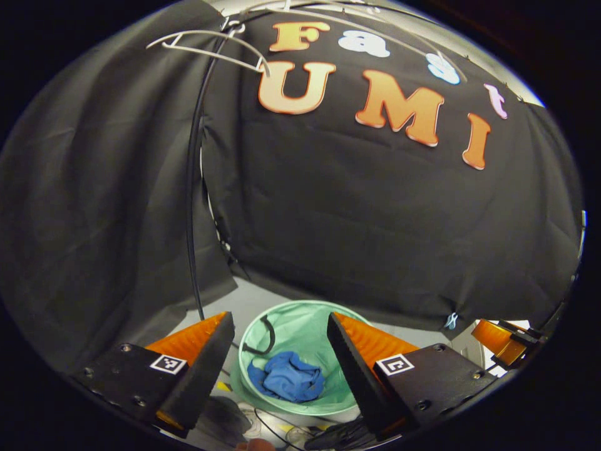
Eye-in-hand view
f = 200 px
Query: Tell me the distance from the viewpoint to the point at 451,254. Answer in a sentence.
Result: It's about 80 cm away.
Query: Of the point at 446,259 and the point at 174,98, which is a longer way from the camera? Answer in a sentence.
Result: The point at 446,259 is further away.
Query: How far away from the viewer does the point at 337,267 sit? Tell me briefly.
Result: About 100 cm from the camera.
Query: In this picture, how far from the camera is the point at 305,153? Answer in a sentence.
Result: I'd estimate 78 cm.
Query: How far from the camera would you say the point at 159,160 is? Tell me briefly.
Result: 61 cm or so.
Query: How far off is the point at 245,82 from whoever took this picture? Answer in a sentence.
Result: Its depth is about 66 cm.
